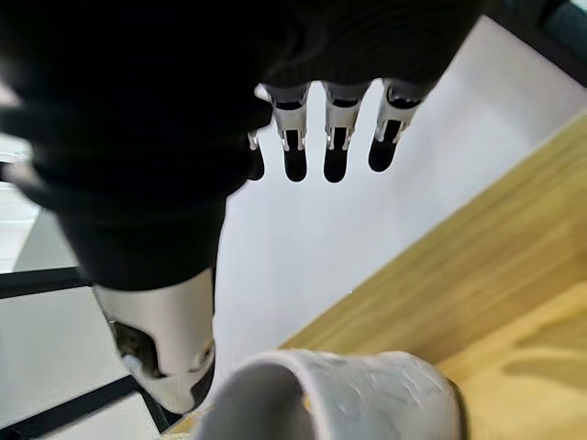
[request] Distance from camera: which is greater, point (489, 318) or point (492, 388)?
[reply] point (489, 318)
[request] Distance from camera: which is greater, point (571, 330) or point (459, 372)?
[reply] point (459, 372)
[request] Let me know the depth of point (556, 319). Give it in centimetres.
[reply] about 13.6 cm
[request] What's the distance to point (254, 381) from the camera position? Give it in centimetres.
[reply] about 15.9 cm
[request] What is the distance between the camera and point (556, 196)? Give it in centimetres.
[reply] about 15.0 cm
